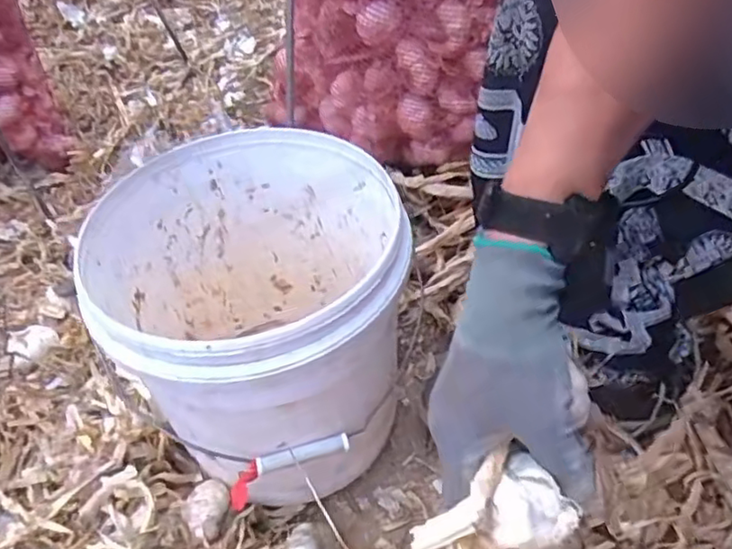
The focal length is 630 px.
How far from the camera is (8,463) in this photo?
65.1 cm

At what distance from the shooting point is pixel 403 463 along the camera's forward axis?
64.0cm

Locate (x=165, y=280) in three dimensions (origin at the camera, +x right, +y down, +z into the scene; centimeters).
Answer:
(-20.1, 0.6, 62.2)

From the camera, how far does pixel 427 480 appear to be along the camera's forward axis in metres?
0.631

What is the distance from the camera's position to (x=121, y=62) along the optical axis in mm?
1137

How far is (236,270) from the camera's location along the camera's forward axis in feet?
2.231

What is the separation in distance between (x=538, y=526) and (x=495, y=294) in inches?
4.89

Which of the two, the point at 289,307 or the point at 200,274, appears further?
the point at 289,307

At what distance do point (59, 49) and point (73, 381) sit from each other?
788 mm

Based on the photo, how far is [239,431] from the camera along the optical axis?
19.07 inches

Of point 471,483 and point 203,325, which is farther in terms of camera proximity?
point 203,325

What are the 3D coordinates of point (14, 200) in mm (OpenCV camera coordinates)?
(-537, -114, 945)

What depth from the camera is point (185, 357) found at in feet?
1.339

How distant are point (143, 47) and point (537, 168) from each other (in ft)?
3.509

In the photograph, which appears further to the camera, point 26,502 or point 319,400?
point 26,502

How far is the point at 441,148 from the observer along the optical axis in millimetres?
731

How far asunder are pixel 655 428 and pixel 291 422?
1.187 feet

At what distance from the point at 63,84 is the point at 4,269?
1.402 ft

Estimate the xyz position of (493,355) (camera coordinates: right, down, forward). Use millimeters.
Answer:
(67, 42, 330)

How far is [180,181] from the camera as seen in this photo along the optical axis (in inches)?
22.90

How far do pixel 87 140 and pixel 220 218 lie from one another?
1.683 feet

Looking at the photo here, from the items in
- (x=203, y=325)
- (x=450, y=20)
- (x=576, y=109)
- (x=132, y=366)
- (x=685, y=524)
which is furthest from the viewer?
(x=203, y=325)

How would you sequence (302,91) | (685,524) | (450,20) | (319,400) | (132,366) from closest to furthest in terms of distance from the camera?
(132,366)
(319,400)
(685,524)
(450,20)
(302,91)
